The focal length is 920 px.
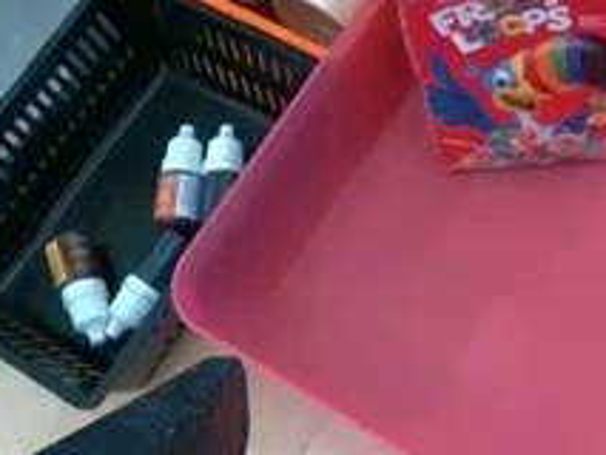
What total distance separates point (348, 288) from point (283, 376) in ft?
0.143

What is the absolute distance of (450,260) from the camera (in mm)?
370

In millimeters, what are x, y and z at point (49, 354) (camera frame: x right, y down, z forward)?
(-93, 47, 361)

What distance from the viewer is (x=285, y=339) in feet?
1.230

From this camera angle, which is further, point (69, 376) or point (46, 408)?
point (46, 408)

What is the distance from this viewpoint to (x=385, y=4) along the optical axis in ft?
1.163

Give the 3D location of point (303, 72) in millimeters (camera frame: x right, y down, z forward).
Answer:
(1, -61, 366)

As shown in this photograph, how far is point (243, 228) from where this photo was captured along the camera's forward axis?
346 millimetres

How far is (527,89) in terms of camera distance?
31.2 centimetres

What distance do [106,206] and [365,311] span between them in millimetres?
125

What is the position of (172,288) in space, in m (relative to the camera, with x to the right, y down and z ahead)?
(-0.043, 0.021, 0.319)

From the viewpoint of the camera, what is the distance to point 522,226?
1.207 feet

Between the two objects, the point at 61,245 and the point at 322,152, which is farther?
the point at 61,245

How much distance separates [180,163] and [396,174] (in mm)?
90

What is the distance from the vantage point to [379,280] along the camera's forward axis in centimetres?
37.4

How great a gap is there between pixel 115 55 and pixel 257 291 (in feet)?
0.409

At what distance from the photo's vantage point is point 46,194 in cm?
41.4

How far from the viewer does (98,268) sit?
39.1 centimetres

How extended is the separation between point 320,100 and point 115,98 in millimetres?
118

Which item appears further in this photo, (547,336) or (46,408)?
(46,408)

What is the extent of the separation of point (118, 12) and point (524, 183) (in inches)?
7.33
